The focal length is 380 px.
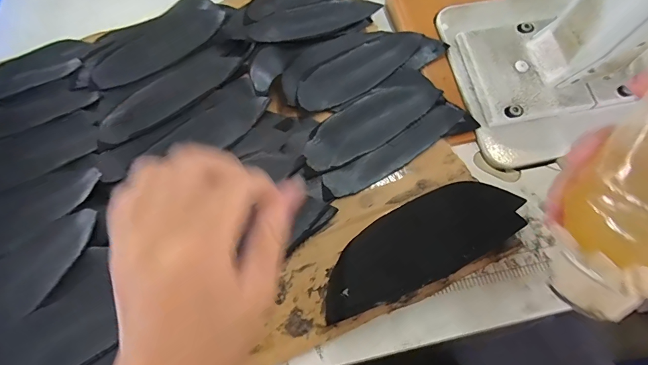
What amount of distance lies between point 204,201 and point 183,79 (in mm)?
223

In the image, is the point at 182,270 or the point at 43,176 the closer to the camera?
the point at 182,270

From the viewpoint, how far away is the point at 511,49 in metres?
0.344

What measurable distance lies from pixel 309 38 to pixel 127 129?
0.604 feet

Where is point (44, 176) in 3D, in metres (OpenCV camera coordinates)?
(-0.220, -0.005, 0.316)

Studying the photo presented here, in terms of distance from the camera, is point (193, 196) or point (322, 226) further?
point (322, 226)

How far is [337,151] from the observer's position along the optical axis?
32.3 cm

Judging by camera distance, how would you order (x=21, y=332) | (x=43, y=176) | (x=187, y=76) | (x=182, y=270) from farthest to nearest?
(x=187, y=76)
(x=43, y=176)
(x=21, y=332)
(x=182, y=270)

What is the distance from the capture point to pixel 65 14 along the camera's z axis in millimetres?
425

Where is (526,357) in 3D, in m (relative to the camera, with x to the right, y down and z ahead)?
(0.203, 0.174, 0.370)

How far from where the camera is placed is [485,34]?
352mm

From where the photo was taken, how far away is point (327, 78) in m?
0.349

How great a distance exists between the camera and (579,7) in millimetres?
289

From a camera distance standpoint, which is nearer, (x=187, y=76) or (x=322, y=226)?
(x=322, y=226)

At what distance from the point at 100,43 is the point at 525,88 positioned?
407 mm

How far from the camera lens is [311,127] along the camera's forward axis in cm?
33.3

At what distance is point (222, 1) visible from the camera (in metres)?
0.421

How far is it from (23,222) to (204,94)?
0.165 m

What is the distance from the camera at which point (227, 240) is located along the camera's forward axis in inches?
6.67

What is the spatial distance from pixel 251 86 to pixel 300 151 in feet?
0.263

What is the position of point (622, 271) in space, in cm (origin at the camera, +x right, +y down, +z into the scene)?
(14.2, 4.2, 17.2)

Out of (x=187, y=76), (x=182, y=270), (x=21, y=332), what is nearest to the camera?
(x=182, y=270)

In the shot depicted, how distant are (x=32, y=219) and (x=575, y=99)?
452 millimetres
